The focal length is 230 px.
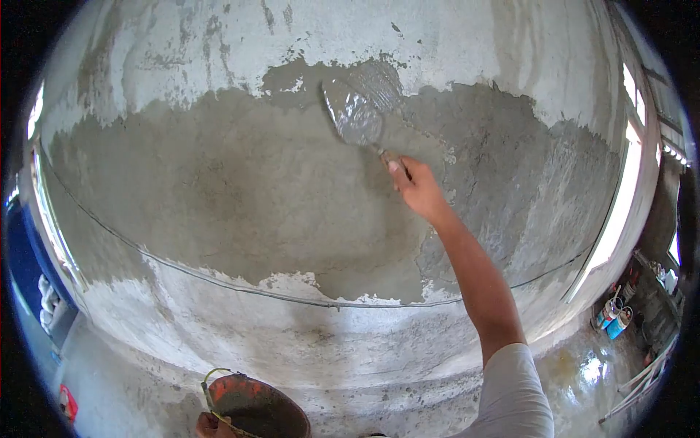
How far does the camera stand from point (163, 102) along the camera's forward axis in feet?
1.189

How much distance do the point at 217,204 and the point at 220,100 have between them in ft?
0.894

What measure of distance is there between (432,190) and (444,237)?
0.285 feet

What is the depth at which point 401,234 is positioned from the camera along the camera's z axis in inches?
23.83

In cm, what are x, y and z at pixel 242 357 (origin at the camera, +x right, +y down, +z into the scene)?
(-56.1, 69.6, 92.0)

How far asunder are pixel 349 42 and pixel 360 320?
2.764 feet

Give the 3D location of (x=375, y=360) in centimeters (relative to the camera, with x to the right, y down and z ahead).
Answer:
(12.8, 69.4, 98.0)

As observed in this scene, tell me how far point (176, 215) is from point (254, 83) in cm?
44.3

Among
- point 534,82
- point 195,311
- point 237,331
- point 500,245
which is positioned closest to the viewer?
point 534,82

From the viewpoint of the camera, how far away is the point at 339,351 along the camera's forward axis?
35.39 inches

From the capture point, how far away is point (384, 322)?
78.9 centimetres

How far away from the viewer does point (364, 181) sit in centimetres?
53.0

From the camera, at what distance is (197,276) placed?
0.641m

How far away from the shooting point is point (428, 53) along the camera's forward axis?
36.6 cm

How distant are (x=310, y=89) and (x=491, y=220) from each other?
0.624 metres

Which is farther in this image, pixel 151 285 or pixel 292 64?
pixel 151 285

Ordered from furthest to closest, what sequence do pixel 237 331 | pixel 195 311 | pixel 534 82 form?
pixel 237 331, pixel 195 311, pixel 534 82

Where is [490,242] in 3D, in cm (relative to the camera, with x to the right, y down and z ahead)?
(46.8, 6.6, 64.4)

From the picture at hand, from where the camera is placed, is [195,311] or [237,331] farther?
[237,331]

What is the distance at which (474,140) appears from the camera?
1.541 ft

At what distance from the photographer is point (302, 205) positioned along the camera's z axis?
54.8cm

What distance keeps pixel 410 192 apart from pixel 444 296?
549 millimetres

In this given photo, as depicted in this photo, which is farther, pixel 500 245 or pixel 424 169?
pixel 500 245
